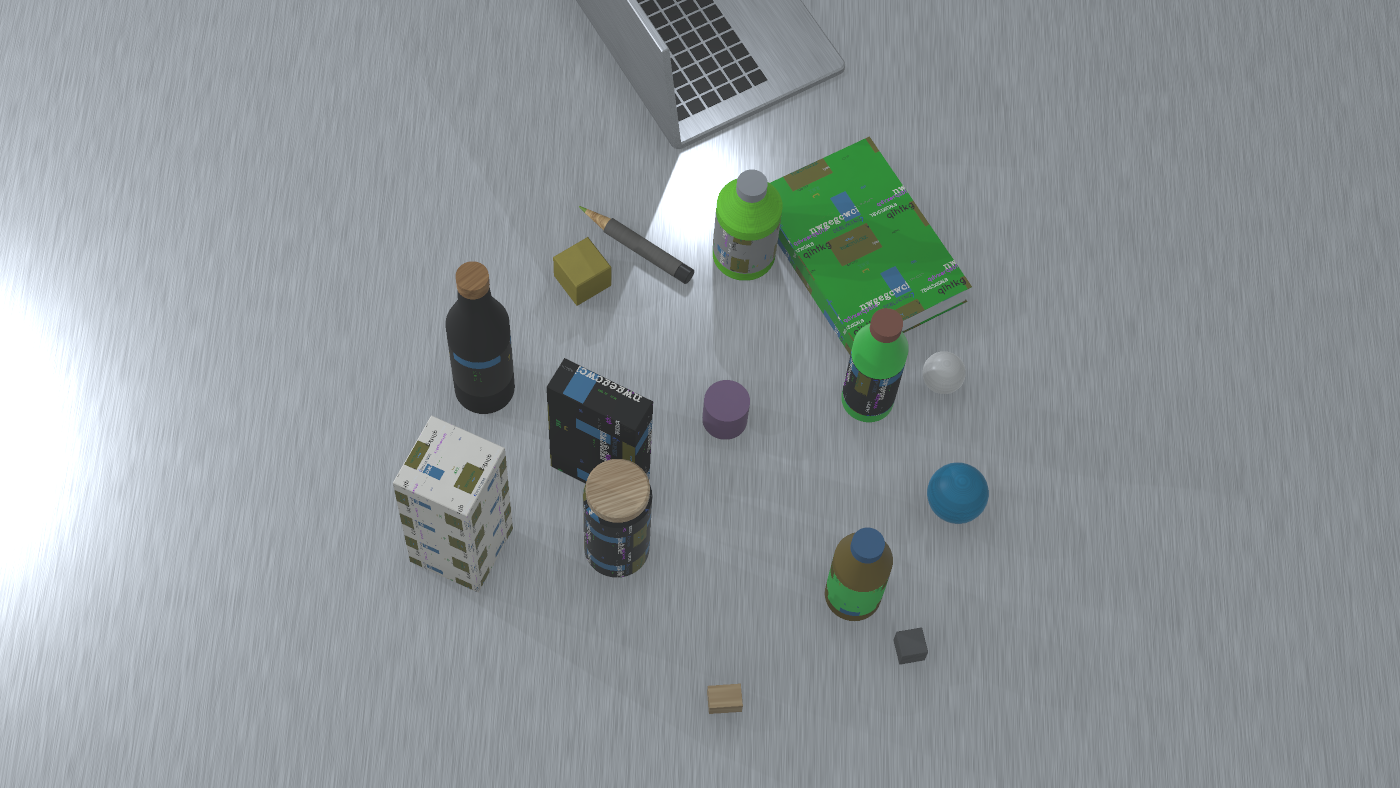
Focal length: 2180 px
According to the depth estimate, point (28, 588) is 2.06 m from the camera.
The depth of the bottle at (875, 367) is 2.06 m.
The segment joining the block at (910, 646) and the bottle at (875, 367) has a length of 0.26 m.
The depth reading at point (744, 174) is 2.12 m.
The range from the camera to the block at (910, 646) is 2.04 m.
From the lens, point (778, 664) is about 2.06 m away.
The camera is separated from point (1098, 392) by 2.19 m.
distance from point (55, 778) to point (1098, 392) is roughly 1.07 m
